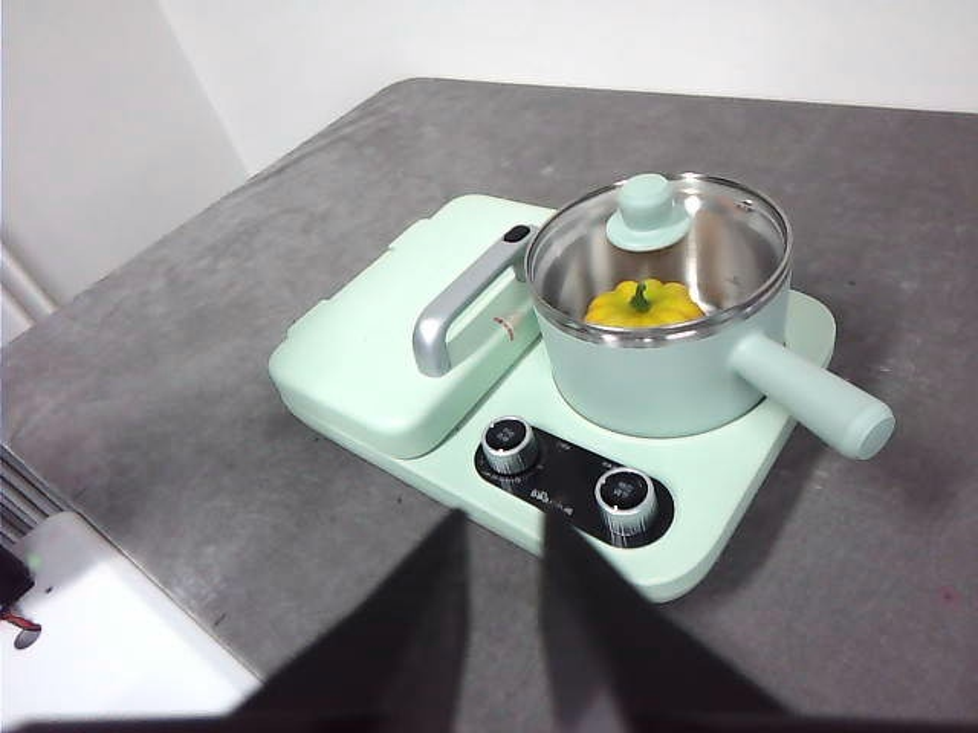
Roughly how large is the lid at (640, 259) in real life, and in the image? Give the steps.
Physical size ≈ 15.2 cm
Endpoints: (526, 264), (788, 254)
Size in pixels = √((788 − 526)² + (264 − 254)²) = 262 px
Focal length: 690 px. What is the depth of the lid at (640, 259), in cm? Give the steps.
Depth = focal length × physical size ÷ size in pixels = 690 × 15.2 ÷ 262 = 40.0 cm
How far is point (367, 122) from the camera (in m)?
1.026
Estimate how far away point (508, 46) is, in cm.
97.2
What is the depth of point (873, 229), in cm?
59.4
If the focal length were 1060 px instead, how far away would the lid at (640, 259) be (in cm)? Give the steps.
Depth = focal length × physical size ÷ size in pixels = 1060 × 15.2 ÷ 262 = 61.5 cm
